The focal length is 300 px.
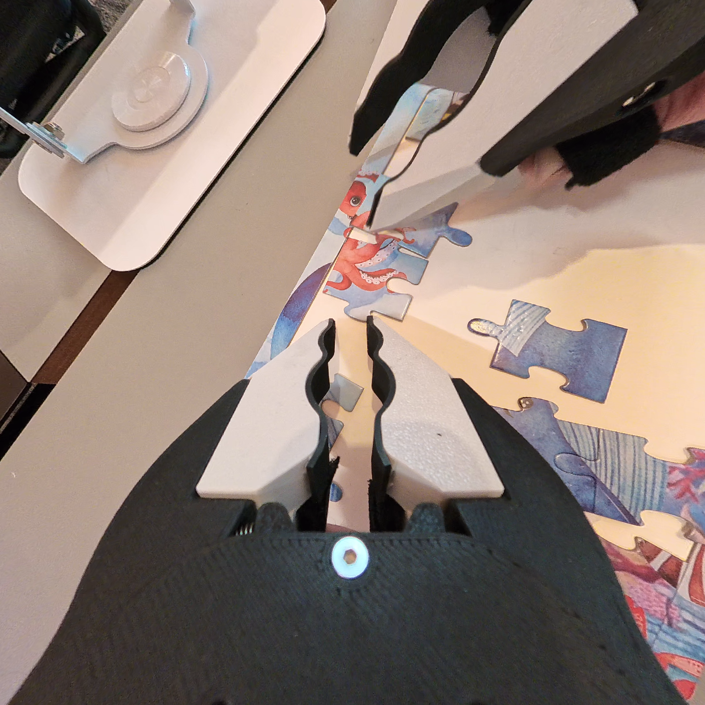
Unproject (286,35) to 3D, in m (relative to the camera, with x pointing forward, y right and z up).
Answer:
(0.198, -0.044, 0.212)

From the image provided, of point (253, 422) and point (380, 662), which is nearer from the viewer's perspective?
point (380, 662)

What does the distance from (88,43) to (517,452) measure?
1373mm

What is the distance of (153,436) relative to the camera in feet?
0.556

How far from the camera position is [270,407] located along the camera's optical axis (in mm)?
84

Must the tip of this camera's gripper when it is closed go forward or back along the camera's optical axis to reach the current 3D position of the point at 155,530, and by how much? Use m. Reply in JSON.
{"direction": "back", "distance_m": 0.095}

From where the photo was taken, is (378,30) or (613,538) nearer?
(613,538)

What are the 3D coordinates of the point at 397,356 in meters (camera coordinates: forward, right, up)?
(0.105, 0.016, -0.001)

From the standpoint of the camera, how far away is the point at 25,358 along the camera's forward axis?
0.656 ft

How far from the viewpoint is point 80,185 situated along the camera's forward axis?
213 millimetres

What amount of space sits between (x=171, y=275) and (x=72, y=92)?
20.4 centimetres

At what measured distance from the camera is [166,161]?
200 mm

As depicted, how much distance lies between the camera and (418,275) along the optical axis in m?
0.154

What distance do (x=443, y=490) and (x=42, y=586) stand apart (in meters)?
0.243

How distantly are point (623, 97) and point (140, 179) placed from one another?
0.254m

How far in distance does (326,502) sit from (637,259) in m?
0.182

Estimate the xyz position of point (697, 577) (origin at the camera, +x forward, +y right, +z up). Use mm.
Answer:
(111, 129, -84)

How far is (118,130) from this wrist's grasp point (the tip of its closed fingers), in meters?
0.225

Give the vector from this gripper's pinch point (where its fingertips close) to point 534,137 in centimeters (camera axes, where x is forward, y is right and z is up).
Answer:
(-6.9, 5.1, 4.4)

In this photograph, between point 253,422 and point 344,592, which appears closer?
point 344,592

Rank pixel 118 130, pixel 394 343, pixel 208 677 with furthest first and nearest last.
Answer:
1. pixel 118 130
2. pixel 394 343
3. pixel 208 677

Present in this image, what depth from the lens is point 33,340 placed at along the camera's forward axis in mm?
201

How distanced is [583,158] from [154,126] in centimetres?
25.0

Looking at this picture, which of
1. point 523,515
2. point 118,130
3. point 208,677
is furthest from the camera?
point 118,130

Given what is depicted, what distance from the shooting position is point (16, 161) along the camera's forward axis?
0.239m

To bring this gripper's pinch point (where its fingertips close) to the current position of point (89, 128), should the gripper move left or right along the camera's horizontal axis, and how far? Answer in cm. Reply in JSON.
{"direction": "left", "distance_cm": 19.3}

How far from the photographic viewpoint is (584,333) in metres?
0.133
